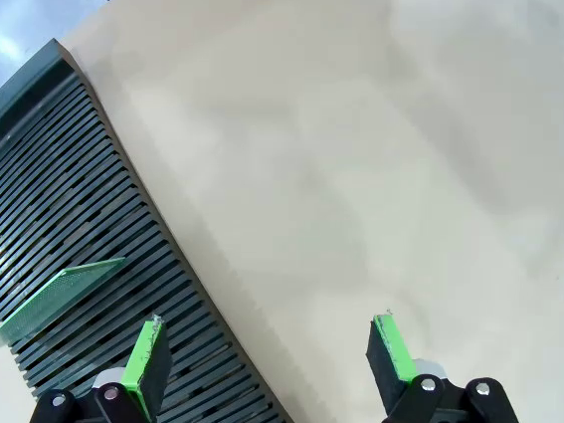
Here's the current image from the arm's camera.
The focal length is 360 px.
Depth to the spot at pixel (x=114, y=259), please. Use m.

~0.22 m

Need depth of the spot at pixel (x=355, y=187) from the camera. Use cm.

~25 cm

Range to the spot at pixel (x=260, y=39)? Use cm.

~28 cm

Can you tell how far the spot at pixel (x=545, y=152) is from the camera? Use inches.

~10 in

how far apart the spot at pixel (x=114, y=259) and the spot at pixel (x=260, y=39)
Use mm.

~205 mm

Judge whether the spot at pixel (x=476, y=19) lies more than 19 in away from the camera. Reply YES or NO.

NO

